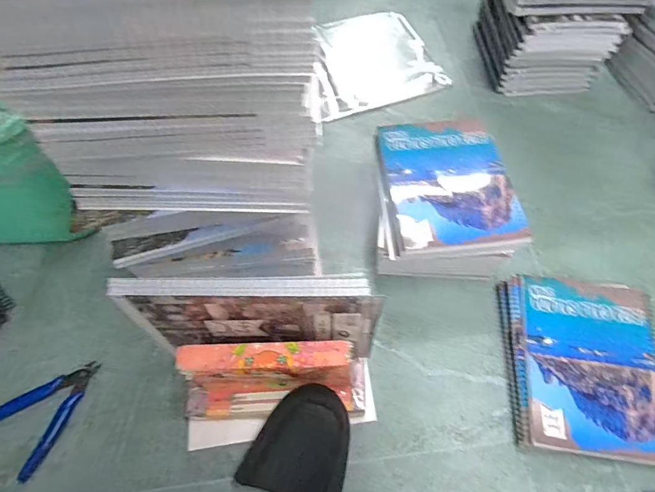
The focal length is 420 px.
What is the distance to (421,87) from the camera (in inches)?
29.38

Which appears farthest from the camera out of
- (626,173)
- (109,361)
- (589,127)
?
(589,127)

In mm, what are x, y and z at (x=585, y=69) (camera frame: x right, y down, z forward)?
(434, -292, 697)

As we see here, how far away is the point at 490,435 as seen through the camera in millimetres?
417

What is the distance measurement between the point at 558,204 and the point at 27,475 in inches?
28.68

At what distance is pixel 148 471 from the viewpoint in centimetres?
42.6

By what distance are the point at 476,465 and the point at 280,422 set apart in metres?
0.207

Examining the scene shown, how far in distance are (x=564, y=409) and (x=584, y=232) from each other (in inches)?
10.47

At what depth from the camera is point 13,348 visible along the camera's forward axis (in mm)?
515

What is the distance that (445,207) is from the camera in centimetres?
48.5

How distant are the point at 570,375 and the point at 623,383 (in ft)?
0.189

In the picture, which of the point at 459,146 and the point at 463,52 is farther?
the point at 463,52

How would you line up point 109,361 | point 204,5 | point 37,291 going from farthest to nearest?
point 37,291 > point 109,361 > point 204,5

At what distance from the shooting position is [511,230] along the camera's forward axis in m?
0.461

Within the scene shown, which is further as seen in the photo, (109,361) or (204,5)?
(109,361)

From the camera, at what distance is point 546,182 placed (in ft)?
2.098

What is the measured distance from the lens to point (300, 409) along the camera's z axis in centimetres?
41.0

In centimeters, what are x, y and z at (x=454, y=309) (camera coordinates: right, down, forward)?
(15.9, 8.1, 50.2)

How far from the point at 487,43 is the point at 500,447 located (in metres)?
0.691

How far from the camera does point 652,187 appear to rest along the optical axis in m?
0.605

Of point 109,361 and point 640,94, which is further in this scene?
point 640,94

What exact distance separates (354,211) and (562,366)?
12.79 inches

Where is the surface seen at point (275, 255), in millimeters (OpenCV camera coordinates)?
(-57, 13, 478)
